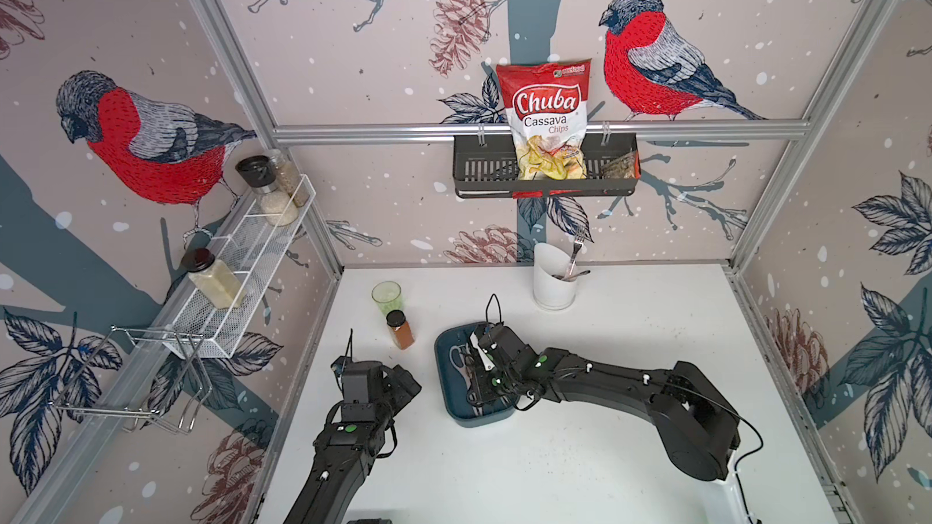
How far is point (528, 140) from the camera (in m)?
0.85
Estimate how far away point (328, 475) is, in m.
0.53
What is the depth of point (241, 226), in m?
0.81
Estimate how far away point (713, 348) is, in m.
1.05
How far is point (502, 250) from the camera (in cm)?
124.7
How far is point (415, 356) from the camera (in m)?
1.03
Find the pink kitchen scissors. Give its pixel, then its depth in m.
(459, 355), 1.017 m
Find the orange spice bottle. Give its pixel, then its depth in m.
(401, 329), 1.003 m
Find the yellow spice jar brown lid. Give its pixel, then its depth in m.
(215, 279), 0.674 m
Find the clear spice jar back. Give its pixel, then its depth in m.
(289, 178), 0.865 m
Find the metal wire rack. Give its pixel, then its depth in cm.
(153, 379), 67.4 cm
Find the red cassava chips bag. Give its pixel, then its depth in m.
(546, 118), 0.834 m
